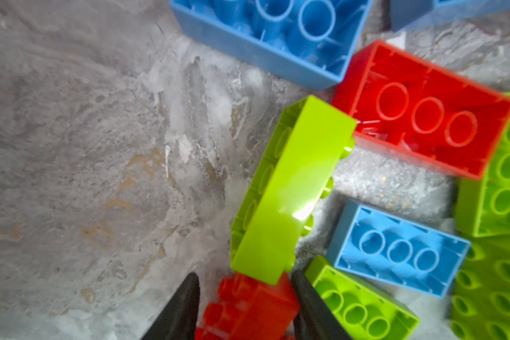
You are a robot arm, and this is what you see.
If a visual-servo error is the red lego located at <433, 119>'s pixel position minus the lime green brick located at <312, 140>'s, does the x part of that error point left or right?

Right

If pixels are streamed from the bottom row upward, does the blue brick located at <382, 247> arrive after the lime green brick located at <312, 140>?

No

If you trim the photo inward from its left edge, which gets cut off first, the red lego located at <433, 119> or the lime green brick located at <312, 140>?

The lime green brick

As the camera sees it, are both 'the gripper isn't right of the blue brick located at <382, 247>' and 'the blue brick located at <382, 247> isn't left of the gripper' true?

Yes

